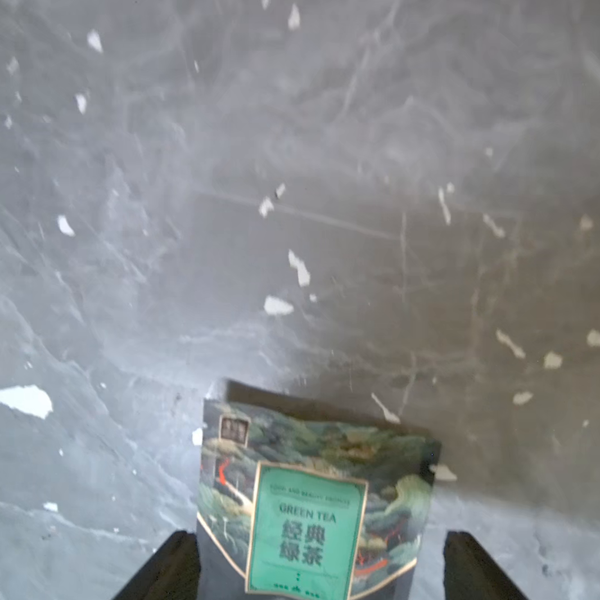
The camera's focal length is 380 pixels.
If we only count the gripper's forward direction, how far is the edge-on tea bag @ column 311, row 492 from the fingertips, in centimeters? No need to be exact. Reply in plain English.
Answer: The approach depth from the fingertips to the edge-on tea bag @ column 311, row 492 is about 3 centimeters.
